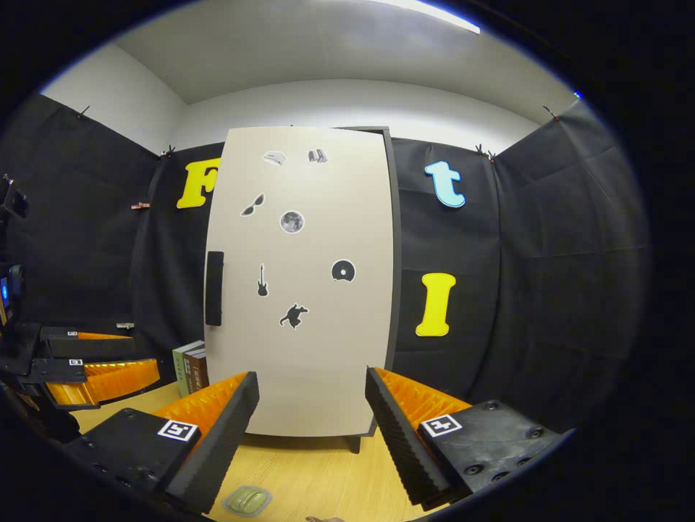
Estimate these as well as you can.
Q: How far away from the viewer does pixel x=264, y=304 sit? Roughly is fine.
A: Approximately 14 inches.
Q: Find the real distance, not the image one, between pixel x=133, y=222 and pixel x=461, y=207. Roughly is fine.
A: 59 inches or so.
Q: Which is closest to the camera between pixel x=112, y=280 and pixel x=133, y=222?
A: It's pixel x=112, y=280.
